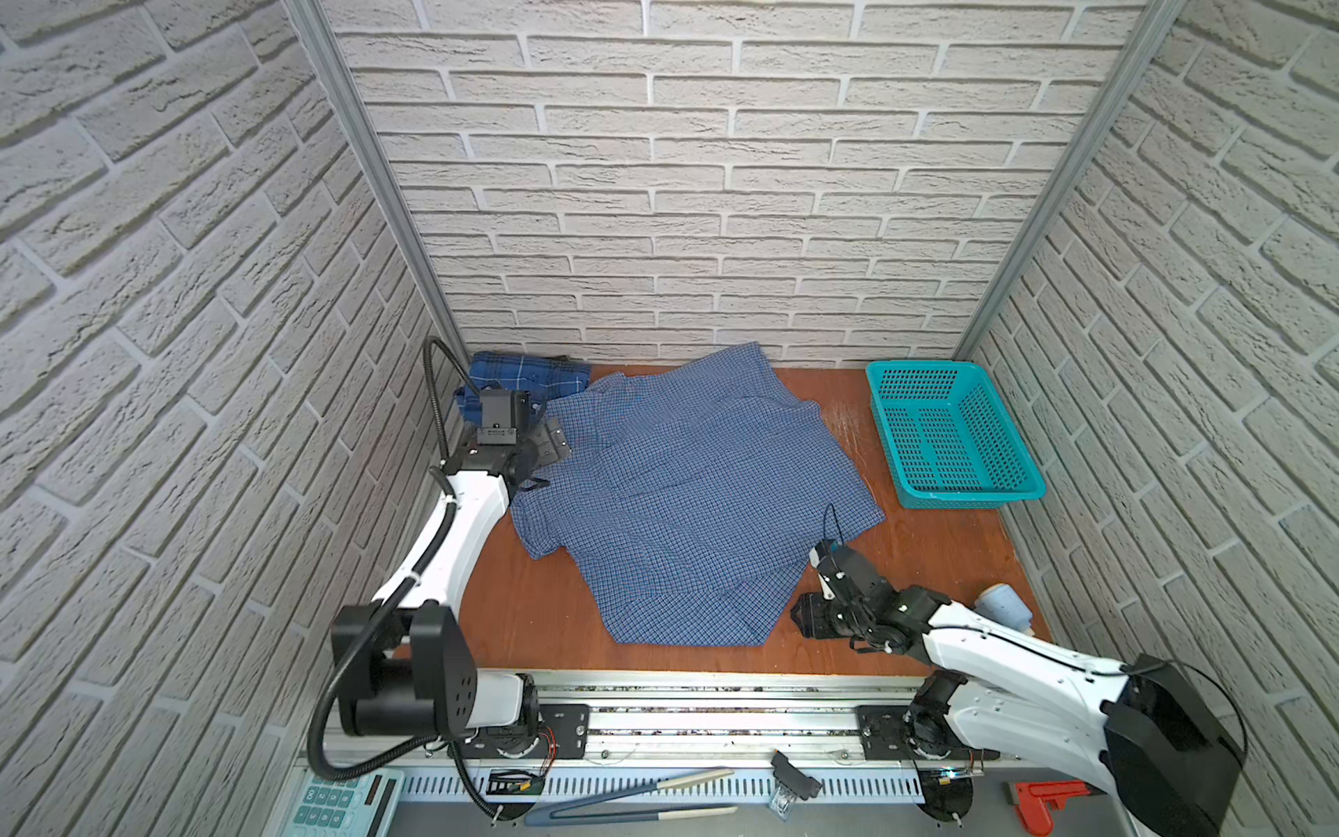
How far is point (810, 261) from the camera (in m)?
1.063
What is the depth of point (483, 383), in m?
1.052
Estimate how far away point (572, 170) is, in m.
0.909
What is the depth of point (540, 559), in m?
0.923
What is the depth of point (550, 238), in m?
1.017
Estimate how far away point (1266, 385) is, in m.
0.588
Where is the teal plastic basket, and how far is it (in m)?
(948, 440), 1.127 m
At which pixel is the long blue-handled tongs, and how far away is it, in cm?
(547, 817), 67.7 cm
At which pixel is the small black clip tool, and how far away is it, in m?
(806, 787), 0.705 m
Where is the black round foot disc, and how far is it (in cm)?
(946, 800), 71.7 cm
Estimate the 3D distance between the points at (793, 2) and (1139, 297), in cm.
67.1
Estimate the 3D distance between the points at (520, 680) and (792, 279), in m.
0.893
